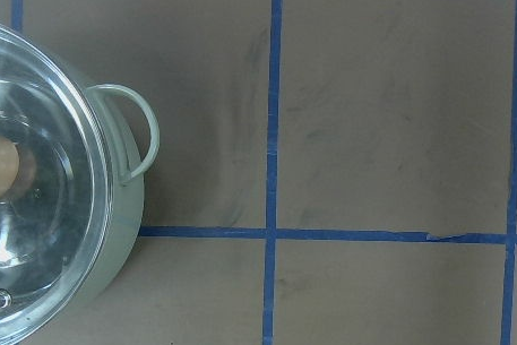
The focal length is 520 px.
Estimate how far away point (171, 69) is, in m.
0.493
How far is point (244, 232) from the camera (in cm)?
50.5
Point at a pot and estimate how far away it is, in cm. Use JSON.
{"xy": [17, 169], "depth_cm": 42.5}
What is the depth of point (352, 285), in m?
0.511
